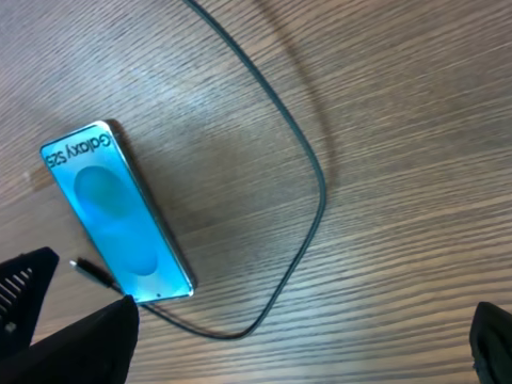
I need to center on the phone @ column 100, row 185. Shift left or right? left
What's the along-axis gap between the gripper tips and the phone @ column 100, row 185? 0.160 m
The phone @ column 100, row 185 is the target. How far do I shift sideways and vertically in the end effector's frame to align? 0.152 m to the left / 0.030 m down
